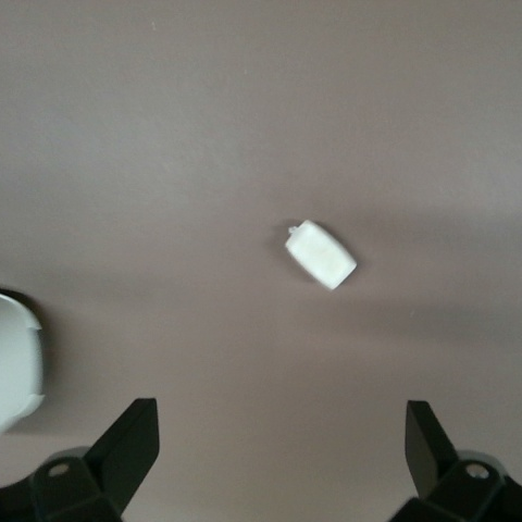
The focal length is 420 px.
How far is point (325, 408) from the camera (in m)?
0.444
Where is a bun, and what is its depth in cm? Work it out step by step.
Position in the image: (321, 256)
Opposite edges: (303, 269), (332, 236)
Size in pixels = √((332 − 303)² + (269 − 236)²) = 44 px
Real size ≈ 4.0 cm
Depth = focal length × real size / size in pixels = 420 × 4.0 / 44 = 38.2 cm
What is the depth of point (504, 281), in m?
0.422
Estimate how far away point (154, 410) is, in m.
0.152
